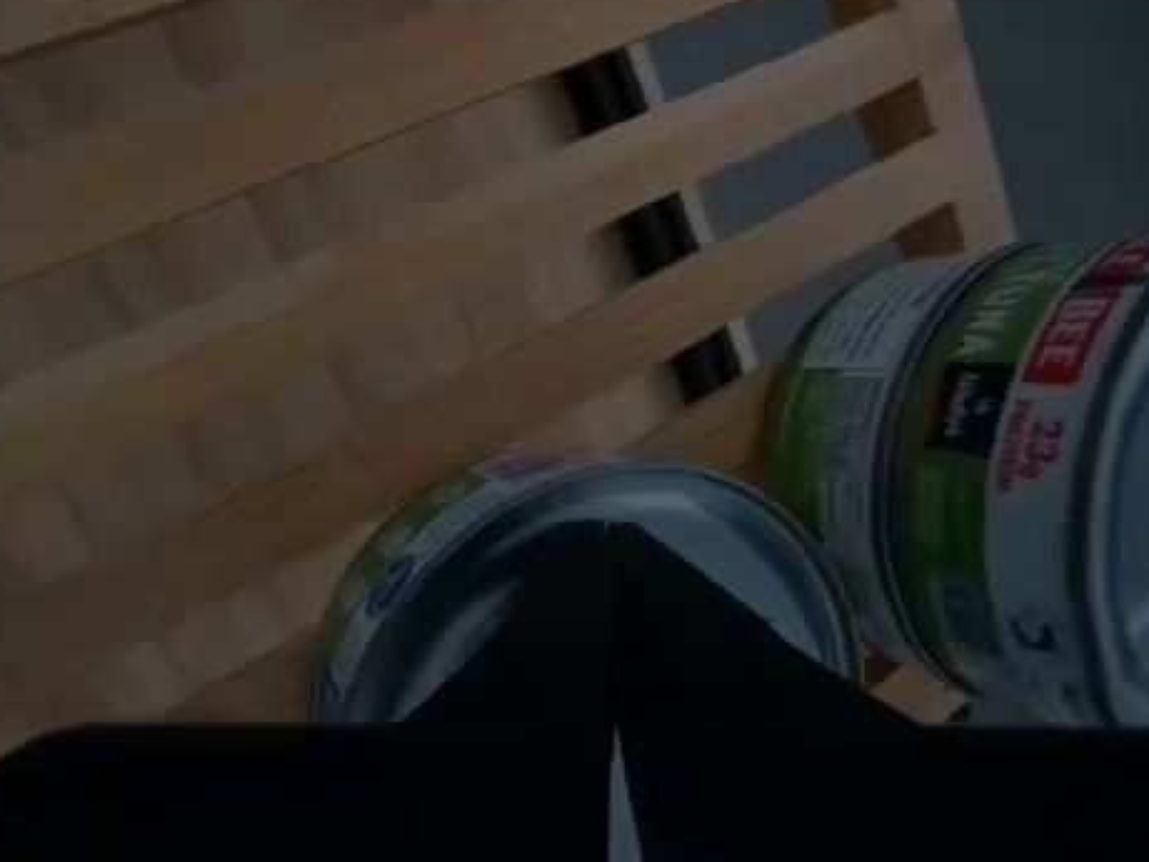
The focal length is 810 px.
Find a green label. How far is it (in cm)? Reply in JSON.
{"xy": [965, 376], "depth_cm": 12.4}
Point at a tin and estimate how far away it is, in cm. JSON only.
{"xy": [438, 558], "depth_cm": 10.9}
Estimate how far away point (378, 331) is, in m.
0.133
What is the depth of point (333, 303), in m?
0.130
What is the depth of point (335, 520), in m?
0.132
